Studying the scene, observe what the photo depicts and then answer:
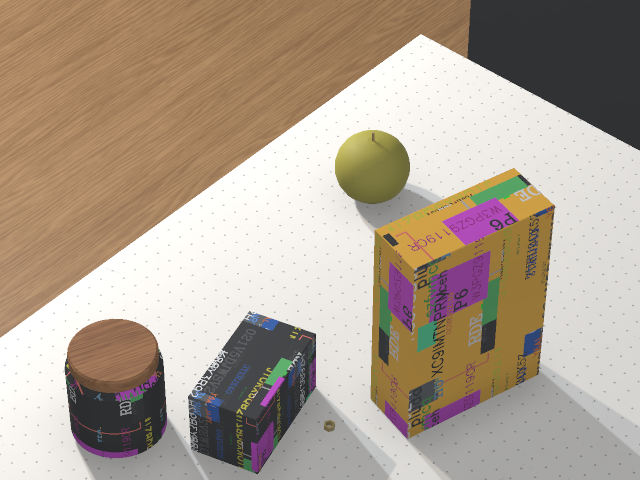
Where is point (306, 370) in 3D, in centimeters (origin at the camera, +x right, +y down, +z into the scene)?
(-1.2, 12.0, 211.2)

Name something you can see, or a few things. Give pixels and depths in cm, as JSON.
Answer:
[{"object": "jar", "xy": [116, 388], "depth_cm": 202.4}]

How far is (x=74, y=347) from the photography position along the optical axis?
2.049 metres

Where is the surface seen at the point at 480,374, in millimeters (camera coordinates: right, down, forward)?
(147, 123, 2110)

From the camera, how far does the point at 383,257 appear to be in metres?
2.001

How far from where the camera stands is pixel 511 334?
2.100 meters

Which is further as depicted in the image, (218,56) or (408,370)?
(218,56)

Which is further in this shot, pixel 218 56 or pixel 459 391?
pixel 218 56

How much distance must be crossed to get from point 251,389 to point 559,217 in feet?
1.435

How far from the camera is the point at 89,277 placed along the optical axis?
2261mm

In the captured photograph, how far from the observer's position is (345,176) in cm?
230.5

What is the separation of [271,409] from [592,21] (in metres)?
0.684

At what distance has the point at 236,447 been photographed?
2063 millimetres

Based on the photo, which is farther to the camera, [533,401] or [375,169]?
[375,169]

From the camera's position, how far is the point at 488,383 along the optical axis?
212.6 cm

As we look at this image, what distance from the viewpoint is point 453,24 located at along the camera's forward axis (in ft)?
11.920

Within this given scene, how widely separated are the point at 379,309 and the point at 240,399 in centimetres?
14.7

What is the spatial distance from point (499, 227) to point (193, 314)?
1.208ft
